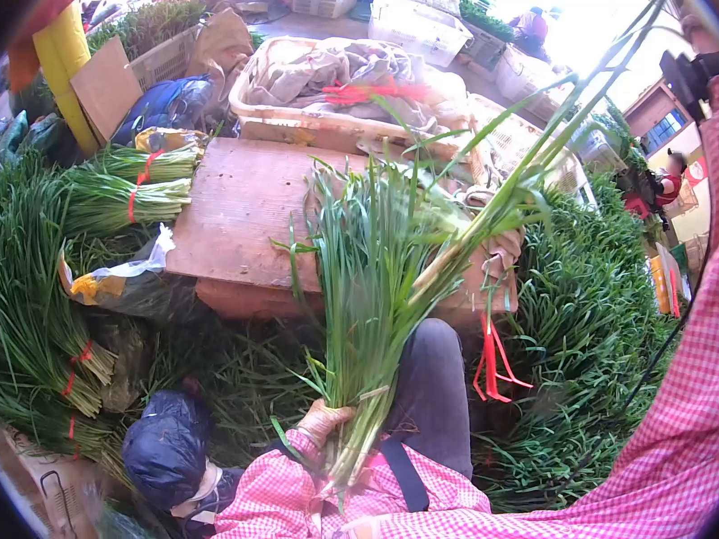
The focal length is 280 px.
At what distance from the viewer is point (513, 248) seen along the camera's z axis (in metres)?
0.59

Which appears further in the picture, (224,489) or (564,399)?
(564,399)

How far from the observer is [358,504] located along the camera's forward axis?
27.9 cm

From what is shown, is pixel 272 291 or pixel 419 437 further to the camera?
pixel 272 291

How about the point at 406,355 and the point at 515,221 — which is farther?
the point at 406,355

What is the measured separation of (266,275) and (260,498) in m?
0.35

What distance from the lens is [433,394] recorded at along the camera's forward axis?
380 millimetres

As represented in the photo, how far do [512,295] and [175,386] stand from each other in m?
0.86

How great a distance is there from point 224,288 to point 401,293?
0.988 ft

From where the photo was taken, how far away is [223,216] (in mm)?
470

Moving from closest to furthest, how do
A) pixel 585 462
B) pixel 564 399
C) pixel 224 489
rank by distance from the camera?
pixel 224 489, pixel 585 462, pixel 564 399

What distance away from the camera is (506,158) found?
3.477ft

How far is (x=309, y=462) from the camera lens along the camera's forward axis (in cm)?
33.7

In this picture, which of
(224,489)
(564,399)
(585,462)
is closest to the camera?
(224,489)

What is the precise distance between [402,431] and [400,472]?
7.4cm

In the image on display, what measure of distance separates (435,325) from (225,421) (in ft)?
1.60

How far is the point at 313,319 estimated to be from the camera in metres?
0.48

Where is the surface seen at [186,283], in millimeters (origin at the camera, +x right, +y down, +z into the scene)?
(-390, 32, 535)

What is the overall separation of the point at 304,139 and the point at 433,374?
568 mm

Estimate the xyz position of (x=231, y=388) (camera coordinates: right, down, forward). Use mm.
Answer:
(-274, 252, 505)

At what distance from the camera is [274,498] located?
0.25 meters

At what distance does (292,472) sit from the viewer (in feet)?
0.93

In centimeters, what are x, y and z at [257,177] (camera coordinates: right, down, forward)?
(-20.9, -18.7, 51.5)
